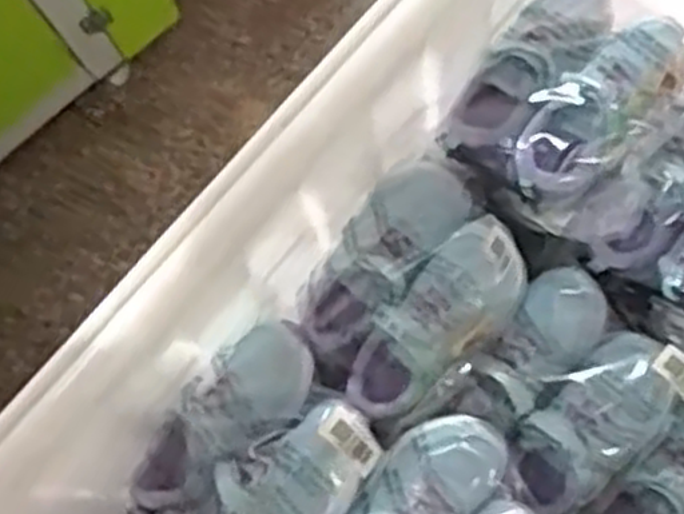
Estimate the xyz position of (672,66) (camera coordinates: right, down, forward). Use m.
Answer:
(0.265, -0.153, 0.761)

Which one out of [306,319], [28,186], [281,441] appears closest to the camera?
[281,441]

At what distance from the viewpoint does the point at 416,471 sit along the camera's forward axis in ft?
2.412

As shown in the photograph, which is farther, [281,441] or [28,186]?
[28,186]

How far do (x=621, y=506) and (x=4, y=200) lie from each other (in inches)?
37.69

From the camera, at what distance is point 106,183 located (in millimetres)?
1365

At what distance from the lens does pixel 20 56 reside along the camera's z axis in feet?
3.434

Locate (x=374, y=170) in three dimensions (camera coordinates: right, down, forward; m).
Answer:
(0.028, -0.074, 0.818)

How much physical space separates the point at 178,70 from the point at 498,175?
728mm

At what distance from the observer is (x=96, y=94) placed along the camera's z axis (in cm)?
140.1

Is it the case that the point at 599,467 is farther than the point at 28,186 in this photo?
No

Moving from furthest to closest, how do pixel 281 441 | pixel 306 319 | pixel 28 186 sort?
pixel 28 186
pixel 306 319
pixel 281 441

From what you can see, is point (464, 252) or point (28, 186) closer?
point (464, 252)

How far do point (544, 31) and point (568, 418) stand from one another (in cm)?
31.9

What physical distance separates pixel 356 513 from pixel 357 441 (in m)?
0.059

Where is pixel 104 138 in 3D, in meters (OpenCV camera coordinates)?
(-0.338, -0.169, 1.385)

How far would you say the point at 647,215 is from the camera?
0.780 meters

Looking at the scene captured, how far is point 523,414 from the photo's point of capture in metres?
0.755

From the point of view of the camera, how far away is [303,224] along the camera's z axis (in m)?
0.776

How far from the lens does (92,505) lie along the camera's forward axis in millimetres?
784

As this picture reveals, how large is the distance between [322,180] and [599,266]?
0.812 ft

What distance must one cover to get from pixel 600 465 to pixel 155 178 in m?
0.826

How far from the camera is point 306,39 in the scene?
1.388m
